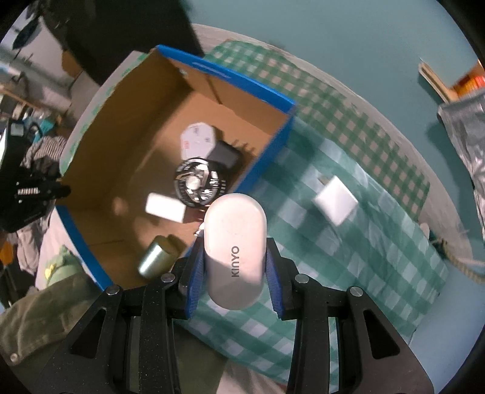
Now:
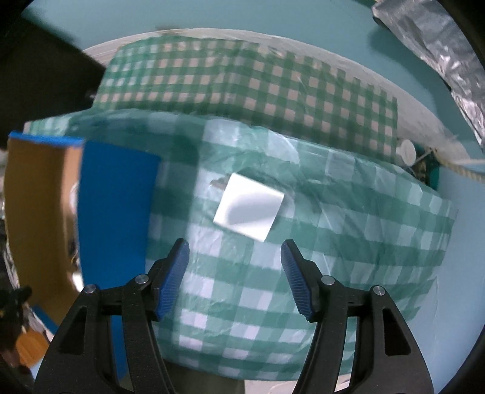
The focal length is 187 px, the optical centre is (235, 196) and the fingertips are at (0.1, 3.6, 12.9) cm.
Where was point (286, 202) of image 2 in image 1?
[353, 210]
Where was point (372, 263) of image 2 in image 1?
[384, 281]
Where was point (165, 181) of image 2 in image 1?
[283, 161]
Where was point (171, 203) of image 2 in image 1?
[280, 177]
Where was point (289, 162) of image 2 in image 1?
[362, 186]
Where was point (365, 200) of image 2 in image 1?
[393, 232]
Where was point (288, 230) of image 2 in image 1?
[347, 229]
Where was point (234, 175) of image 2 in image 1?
[336, 178]
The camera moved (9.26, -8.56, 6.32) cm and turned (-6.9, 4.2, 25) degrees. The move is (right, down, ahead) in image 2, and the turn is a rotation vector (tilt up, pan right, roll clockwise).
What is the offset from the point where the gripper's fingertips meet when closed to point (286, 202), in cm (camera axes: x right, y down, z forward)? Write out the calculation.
Same point in image 1: (353, 210)
Lens distortion: too large to triangulate
Depth by eye ~ 18.5 cm
Right of the camera ~ 5.3 cm
Down from the camera ~ 0.6 cm
Offset = (right, down, depth) - fingertips = (5.3, 0.6, 18.5) - (0.1, 3.6, 12.9) = (5.2, -3.0, 5.6) cm
Is that point where the fingertips would close? no
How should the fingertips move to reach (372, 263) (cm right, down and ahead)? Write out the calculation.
Same point in image 1: (384, 281)
Lens distortion: too large to triangulate
Depth by eye ~ 18.1 cm
Right of the camera ~ 17.6 cm
Down from the camera ~ 8.7 cm
Offset = (right, down, depth) - fingertips = (17.6, 8.7, 18.1) - (0.1, 3.6, 12.9) = (17.5, 5.1, 5.2) cm
Is that point where the fingertips would close? no
